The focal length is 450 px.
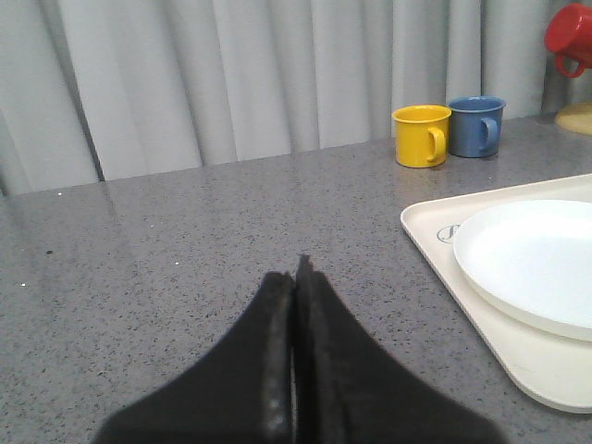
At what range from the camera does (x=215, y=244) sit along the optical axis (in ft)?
1.64

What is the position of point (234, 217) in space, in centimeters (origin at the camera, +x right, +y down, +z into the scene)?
(-7.6, 2.0, 55.5)

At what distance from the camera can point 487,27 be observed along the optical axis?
0.73 metres

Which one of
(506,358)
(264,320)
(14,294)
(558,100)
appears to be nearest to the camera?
(264,320)

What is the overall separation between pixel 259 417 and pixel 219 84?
67.6 cm

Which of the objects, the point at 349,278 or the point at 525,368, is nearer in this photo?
the point at 525,368

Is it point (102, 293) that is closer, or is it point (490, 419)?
point (490, 419)

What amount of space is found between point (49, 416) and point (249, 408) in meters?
0.32

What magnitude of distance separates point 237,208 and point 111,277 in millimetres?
174

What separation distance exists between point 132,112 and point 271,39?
0.764 feet

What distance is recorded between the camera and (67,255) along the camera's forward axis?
51.6 cm

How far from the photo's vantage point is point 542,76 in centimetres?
75.1

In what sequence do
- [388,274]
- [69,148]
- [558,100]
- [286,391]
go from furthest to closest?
[558,100]
[69,148]
[388,274]
[286,391]

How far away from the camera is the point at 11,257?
52.7cm

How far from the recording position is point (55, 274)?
483 millimetres

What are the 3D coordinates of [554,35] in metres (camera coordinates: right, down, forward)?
(0.367, -0.236, 0.651)

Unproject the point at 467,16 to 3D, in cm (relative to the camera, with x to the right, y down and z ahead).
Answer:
(25.9, -28.1, 69.2)

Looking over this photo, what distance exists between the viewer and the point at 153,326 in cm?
38.6

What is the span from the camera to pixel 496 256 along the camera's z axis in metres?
0.42

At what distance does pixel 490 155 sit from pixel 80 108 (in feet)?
1.99

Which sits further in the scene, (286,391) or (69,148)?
(69,148)

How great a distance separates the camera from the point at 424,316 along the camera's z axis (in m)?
0.36

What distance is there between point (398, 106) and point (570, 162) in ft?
0.85
